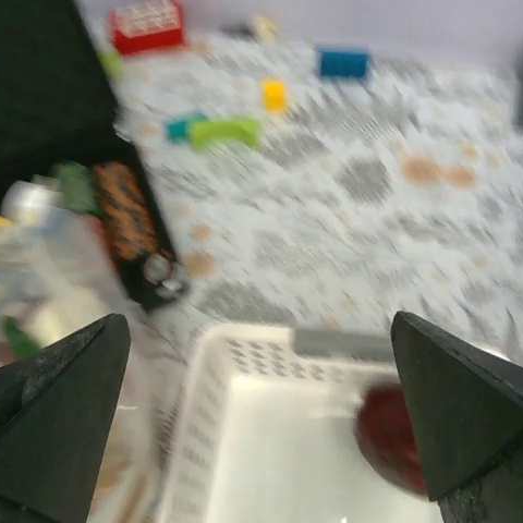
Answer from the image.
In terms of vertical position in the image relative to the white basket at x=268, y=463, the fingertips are further up.
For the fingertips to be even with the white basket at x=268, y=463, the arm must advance 3.3 centimetres.
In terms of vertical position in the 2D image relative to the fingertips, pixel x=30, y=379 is further down.
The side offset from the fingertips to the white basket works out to 0.6 centimetres right.
